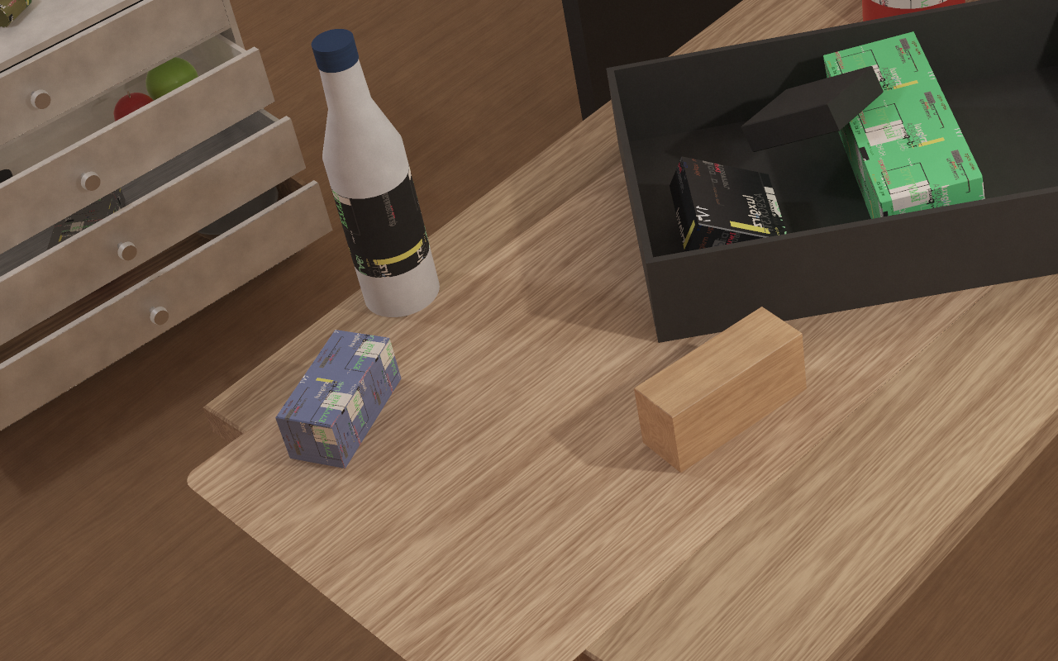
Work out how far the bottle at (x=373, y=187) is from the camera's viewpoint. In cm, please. 125 centimeters.
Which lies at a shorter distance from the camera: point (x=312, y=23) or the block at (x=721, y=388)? The block at (x=721, y=388).
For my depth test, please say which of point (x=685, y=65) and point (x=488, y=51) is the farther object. Point (x=488, y=51).
